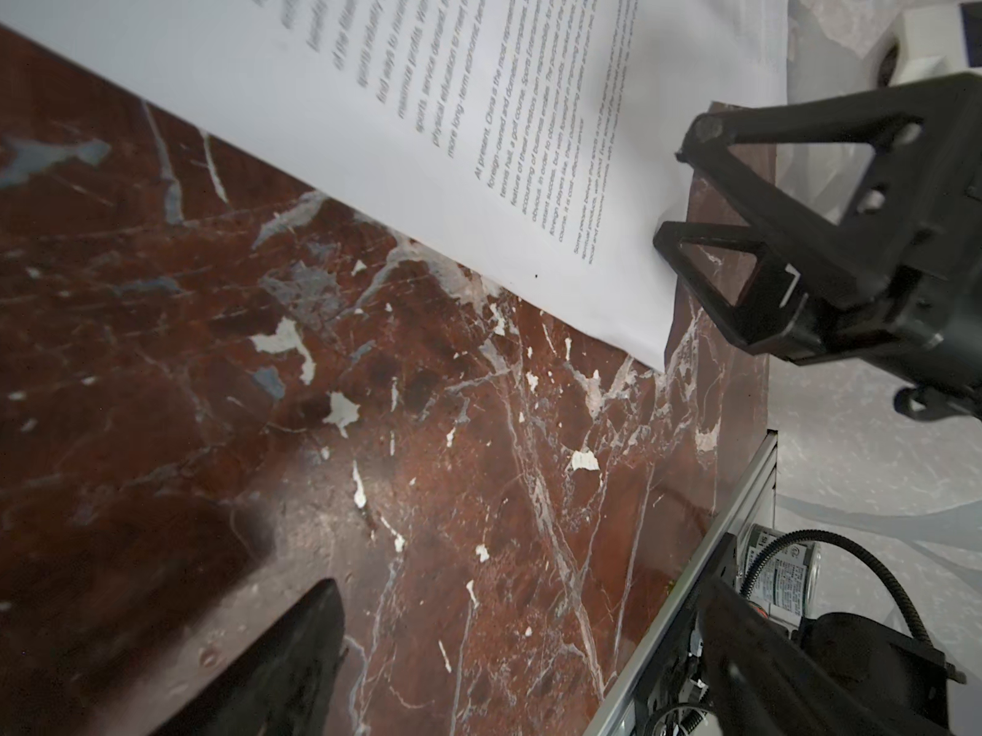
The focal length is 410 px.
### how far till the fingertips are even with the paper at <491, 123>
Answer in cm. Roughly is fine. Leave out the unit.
11

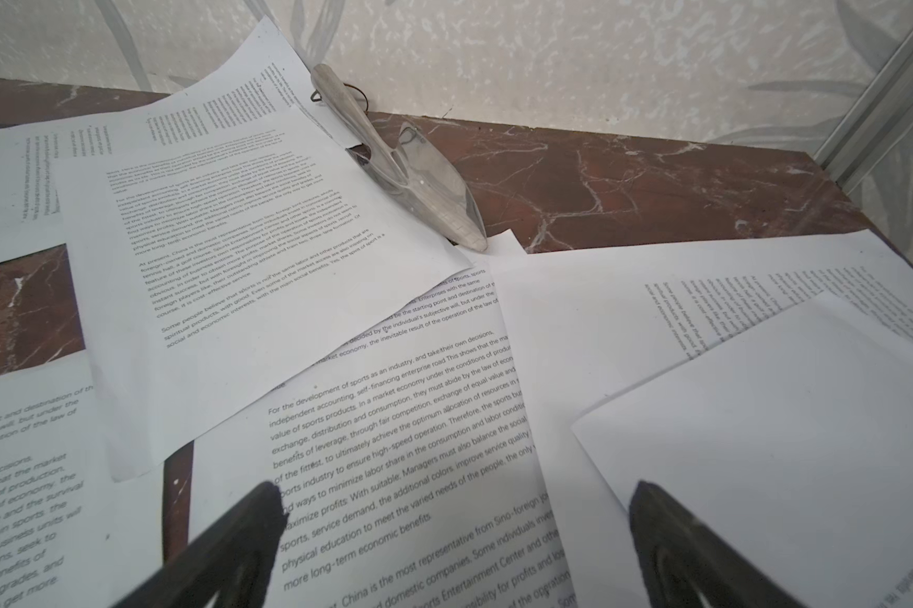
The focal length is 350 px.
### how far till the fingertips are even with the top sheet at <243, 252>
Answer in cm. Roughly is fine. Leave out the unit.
18

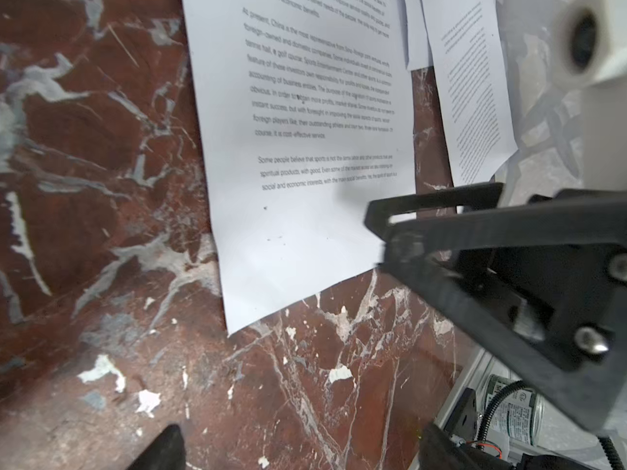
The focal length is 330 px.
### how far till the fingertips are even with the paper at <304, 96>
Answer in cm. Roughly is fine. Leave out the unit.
15

